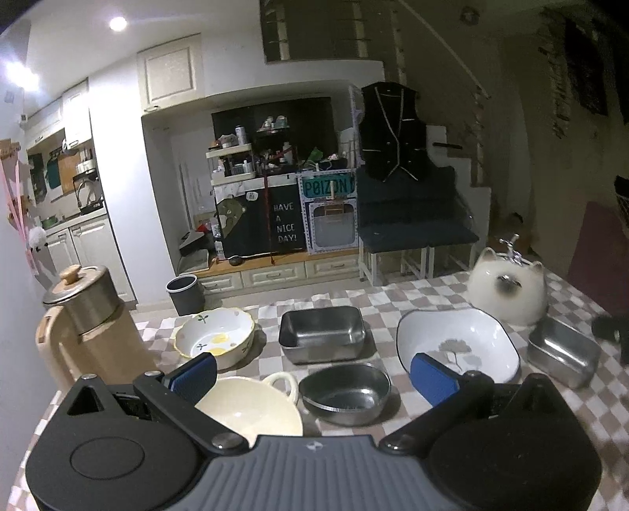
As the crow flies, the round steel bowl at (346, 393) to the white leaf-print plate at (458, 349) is 20.1cm.
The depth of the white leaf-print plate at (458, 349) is 43.4cm.
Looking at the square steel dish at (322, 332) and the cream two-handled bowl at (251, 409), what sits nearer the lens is the cream two-handled bowl.
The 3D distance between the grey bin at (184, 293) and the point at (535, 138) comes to 338.3cm.
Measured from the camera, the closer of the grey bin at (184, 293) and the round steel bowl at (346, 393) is the round steel bowl.
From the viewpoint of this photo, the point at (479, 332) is 44.2cm away.
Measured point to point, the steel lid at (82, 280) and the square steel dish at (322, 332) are 40.9cm apart.
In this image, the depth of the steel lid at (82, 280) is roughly 32.3cm.
